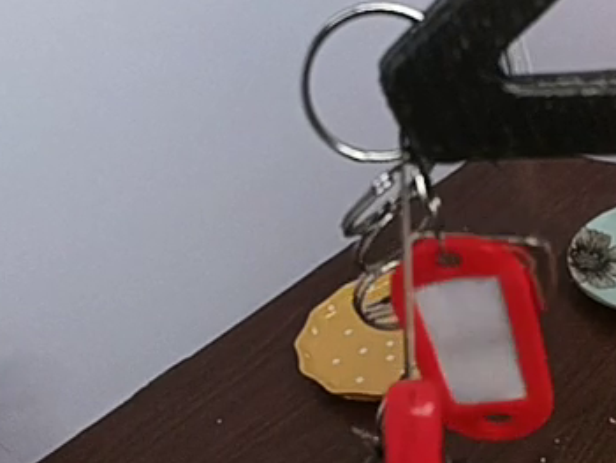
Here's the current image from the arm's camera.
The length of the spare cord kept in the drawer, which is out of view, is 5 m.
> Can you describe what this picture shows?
A black gripper is by a metal key ring with red tags hanging down, above a dark wood-look surface with a yellow dotted item and a pale floral item, beside a plain light wall or panel.
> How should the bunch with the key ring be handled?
Hold it firmly by the large metal ring and lower it gently so the hanging parts don't swing or snag.
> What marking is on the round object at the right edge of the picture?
It has a dark flower design on a pale background.
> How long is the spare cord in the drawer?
The spare cord is 5 m long.
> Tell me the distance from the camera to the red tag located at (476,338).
8.9 cm
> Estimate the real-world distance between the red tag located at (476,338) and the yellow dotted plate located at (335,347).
54.5 cm
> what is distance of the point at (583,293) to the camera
55.9 cm
